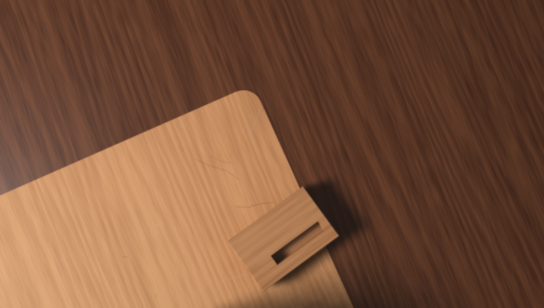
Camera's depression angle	85 deg
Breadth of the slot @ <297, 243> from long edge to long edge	8 mm
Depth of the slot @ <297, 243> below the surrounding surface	12 mm
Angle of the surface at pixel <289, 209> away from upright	90 deg
